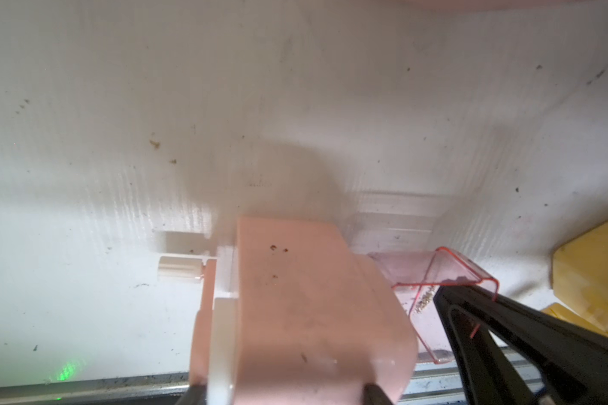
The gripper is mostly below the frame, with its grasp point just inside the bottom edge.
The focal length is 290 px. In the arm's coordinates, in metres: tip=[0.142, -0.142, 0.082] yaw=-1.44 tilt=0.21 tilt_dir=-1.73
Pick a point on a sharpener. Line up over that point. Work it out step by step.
Sharpener: pixel (302, 320)
Spot straight below the gripper: (284, 400)
Gap right in the image ≈ 0.007 m
Gap up in the image ≈ 0.025 m
Image right, in the arm's axes = (cos(yaw), sin(yaw)) = (cos(-1.44), sin(-1.44)) = (0.130, -0.991)
Image up, in the arm's axes = (-sin(yaw), cos(yaw)) = (0.991, 0.130)
Move = gap right × image right + gap up × image up = 0.007 × (0.130, -0.991) + 0.025 × (0.991, 0.130) = (0.026, -0.004) m
Target = tip + move = (0.142, -0.142) + (0.026, -0.004) = (0.168, -0.146) m
Length of the move = √(0.026² + (-0.004)²) = 0.026 m
Lined up before the move (within 0.02 m)? 0.026 ≥ 0.02, so no
